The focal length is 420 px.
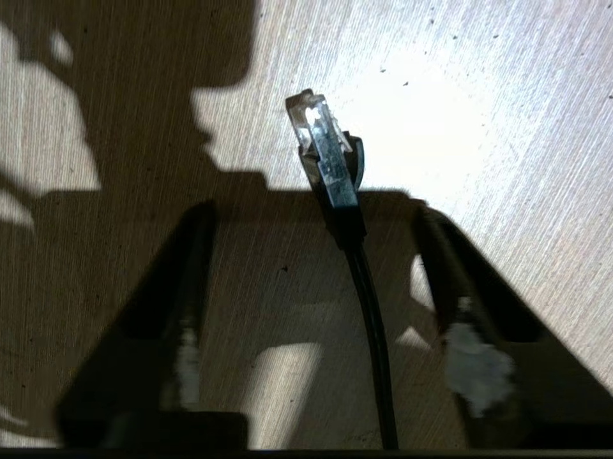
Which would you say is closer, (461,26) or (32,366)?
(461,26)

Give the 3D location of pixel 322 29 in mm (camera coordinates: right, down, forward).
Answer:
(4, -55, 114)

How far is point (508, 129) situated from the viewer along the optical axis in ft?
0.412

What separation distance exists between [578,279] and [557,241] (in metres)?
0.017

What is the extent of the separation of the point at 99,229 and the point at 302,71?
0.081m

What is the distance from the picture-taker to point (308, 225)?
0.436 ft

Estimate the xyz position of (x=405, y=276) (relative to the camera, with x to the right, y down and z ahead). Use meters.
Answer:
(0.033, 0.016, 0.141)

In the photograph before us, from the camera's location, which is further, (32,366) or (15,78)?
(32,366)

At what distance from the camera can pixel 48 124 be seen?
0.118 metres

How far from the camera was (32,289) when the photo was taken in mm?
137

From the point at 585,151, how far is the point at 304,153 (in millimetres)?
84

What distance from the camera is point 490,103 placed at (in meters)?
0.123

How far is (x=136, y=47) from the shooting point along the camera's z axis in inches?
4.44

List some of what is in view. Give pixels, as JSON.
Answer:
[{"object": "ethernet cable", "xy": [347, 242]}]

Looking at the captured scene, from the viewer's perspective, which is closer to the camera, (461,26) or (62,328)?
(461,26)

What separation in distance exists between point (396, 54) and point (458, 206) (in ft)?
0.164

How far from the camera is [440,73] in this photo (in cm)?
11.9

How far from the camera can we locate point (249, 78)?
0.384 feet
